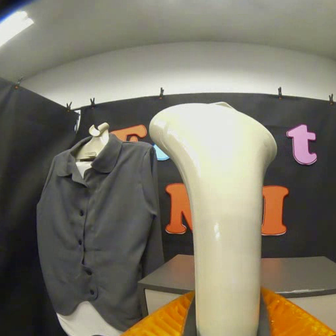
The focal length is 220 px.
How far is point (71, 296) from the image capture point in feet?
1.808

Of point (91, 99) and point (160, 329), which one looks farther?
point (91, 99)

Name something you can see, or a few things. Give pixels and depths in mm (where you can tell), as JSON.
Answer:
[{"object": "low grey cabinet", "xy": [301, 280], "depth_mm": 393}, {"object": "dark grey button-up shirt", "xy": [96, 226], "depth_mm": 610}, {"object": "cream garment steamer", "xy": [221, 233]}, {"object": "white mannequin torso", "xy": [92, 144], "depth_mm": 749}]

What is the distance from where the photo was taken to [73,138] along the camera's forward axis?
1.698 metres

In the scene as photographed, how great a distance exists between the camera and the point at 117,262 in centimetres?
55.1

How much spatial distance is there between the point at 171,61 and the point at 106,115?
92.9 centimetres

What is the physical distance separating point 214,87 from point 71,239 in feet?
5.490

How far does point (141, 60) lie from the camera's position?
2053 millimetres

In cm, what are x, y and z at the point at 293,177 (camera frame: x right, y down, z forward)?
(74.2, 4.9, 113.8)

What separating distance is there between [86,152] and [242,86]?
61.09 inches

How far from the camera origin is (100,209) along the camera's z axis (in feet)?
2.057

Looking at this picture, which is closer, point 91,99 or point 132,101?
point 132,101

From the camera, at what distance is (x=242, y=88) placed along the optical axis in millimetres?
1707

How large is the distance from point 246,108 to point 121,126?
901 millimetres

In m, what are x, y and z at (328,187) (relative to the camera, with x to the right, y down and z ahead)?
(0.968, 0.107, 1.054)

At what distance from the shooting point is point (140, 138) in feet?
4.865

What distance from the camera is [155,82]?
1.872 meters

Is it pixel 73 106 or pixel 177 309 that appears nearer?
pixel 177 309
